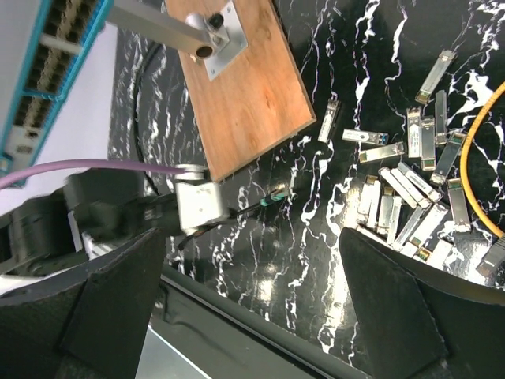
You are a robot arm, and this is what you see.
Ignoring the half of the frame that the connector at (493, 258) is missing from, which half remains to look at, right or left?
Right
Suppose the image is cut in two down the middle and only the right piece is saved. Is the connector in the saved piece?
Yes
